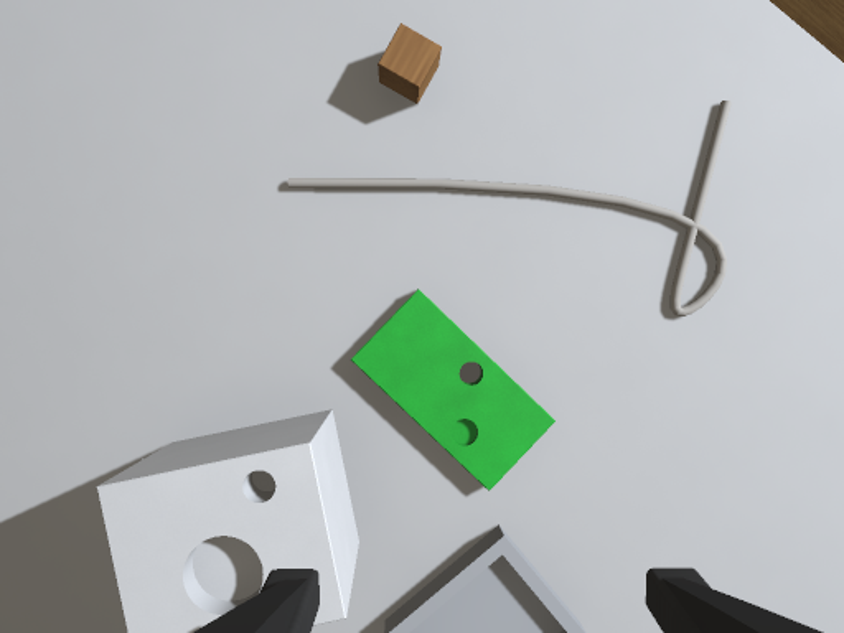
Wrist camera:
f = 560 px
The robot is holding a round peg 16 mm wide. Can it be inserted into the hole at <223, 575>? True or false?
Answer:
true
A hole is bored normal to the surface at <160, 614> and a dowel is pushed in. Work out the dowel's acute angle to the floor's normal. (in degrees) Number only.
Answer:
0
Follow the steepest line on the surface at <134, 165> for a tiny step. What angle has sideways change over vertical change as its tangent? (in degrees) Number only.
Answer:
90
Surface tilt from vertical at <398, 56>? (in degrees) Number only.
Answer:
90
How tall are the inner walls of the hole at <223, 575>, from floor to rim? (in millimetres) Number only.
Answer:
10
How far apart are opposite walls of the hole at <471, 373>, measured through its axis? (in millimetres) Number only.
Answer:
12
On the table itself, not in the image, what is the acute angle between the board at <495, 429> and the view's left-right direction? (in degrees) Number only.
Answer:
44
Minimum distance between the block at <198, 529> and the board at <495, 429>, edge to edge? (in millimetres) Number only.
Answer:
25
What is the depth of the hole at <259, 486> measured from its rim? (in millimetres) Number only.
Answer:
13
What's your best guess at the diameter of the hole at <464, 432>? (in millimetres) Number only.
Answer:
13
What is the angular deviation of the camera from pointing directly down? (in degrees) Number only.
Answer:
2
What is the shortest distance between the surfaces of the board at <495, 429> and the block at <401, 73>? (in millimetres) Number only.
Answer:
92
